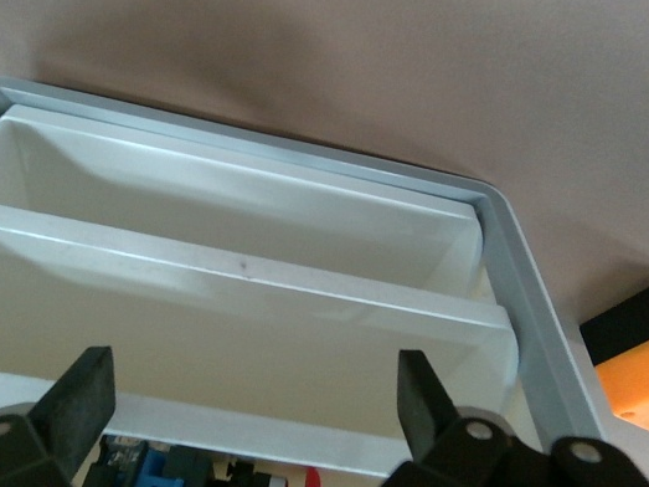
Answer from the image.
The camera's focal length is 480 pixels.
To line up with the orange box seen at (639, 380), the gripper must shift right.
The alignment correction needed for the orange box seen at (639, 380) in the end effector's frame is 22.7 cm right and 6.3 cm down.
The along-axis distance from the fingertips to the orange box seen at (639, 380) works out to 12.4 cm.
